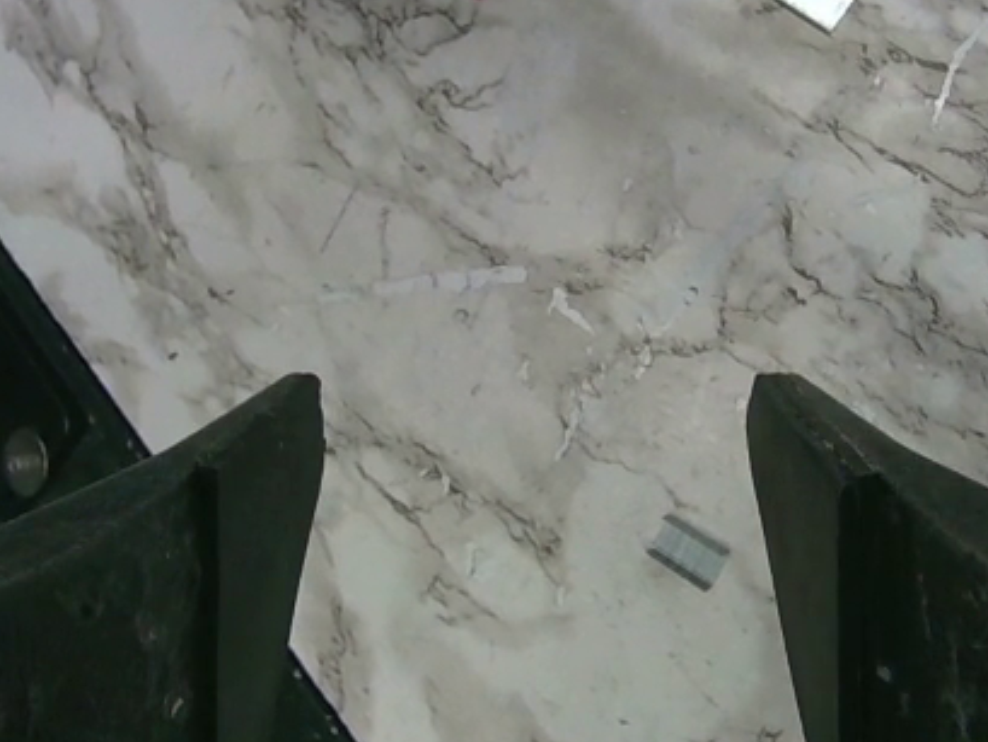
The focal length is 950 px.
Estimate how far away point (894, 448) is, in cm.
10.8
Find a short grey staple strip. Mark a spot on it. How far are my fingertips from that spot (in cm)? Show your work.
Where the fingertips would meet: pixel (535, 389), depth ≈ 14.9 cm
Short grey staple strip: pixel (687, 547), depth ≈ 28.4 cm
Forward = object depth - fingertip depth = 28.4 - 14.9 = 13.5 cm
Right of the fingertips ≈ 3.9 cm
Down from the fingertips ≈ 6.4 cm
Distance = √(forward² + right² + down²) = √(13.5² + 3.9² + 6.4²) = 15.4 cm
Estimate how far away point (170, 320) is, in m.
0.39
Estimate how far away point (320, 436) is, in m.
0.15
